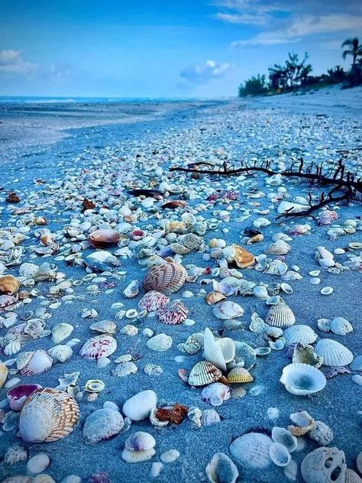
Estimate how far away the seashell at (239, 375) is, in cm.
31.9
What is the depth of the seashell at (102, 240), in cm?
62.9
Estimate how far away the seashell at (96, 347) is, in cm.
37.1
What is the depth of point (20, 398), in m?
0.31
